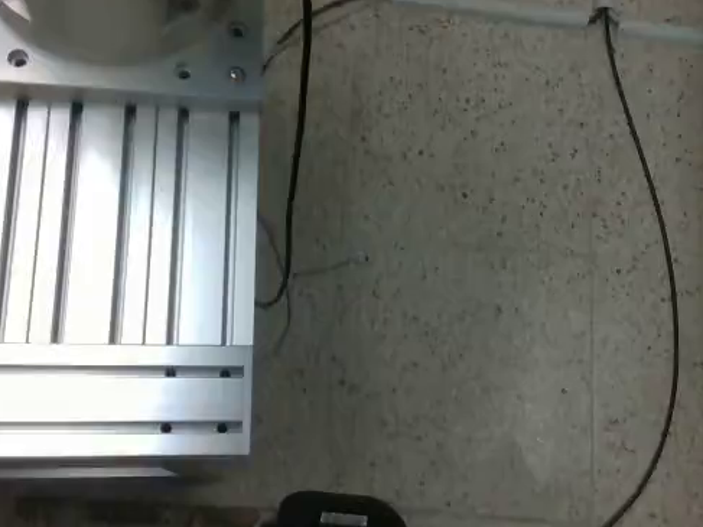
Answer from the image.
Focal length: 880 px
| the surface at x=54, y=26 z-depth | 0.505 meters |
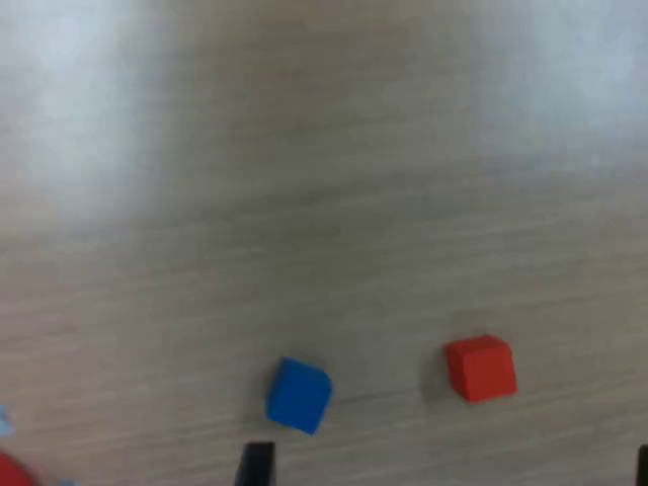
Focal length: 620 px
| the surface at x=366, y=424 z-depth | 0.329 meters |
